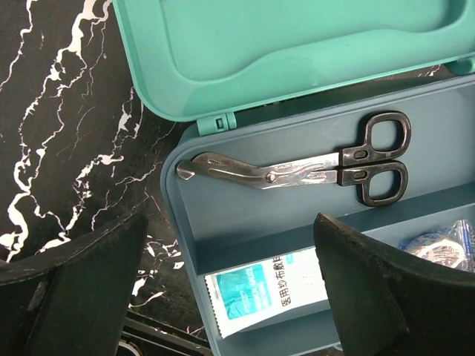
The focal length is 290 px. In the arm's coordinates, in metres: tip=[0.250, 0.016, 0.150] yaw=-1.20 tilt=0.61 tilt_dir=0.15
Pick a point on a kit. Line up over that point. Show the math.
Kit: at (284, 147)
Spot straight below the gripper: (221, 195)
Error right in the picture ≈ 0.038 m
Error up in the picture ≈ 0.029 m
Picture right, in the arm's axes = (cos(yaw), sin(yaw)) = (cos(-1.20), sin(-1.20)) = (0.362, -0.932)
Picture up, in the arm's axes = (-sin(yaw), cos(yaw)) = (0.932, 0.362)
Move = error right · picture right + error up · picture up = 0.038 · (0.362, -0.932) + 0.029 · (0.932, 0.362) = (0.041, -0.025) m
Goal = tip + move = (0.250, 0.016) + (0.041, -0.025) = (0.291, -0.009) m
Length of the move = √(0.041² + (-0.025)²) = 0.048 m
Lined up before moving (within 0.02 m)? 0.048 ≥ 0.02, so no
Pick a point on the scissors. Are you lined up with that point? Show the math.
Scissors: at (352, 166)
Spot straight below the gripper: (221, 195)
Error right in the picture ≈ 0.081 m
Error up in the picture ≈ 0.017 m
Picture right, in the arm's axes = (cos(yaw), sin(yaw)) = (cos(-1.20), sin(-1.20)) = (0.362, -0.932)
Picture up, in the arm's axes = (-sin(yaw), cos(yaw)) = (0.932, 0.362)
Move = error right · picture right + error up · picture up = 0.081 · (0.362, -0.932) + 0.017 · (0.932, 0.362) = (0.045, -0.069) m
Goal = tip + move = (0.250, 0.016) + (0.045, -0.069) = (0.295, -0.053) m
Length of the move = √(0.045² + (-0.069)²) = 0.082 m
Lined up (within 0.02 m)? 0.082 ≥ 0.02, so no
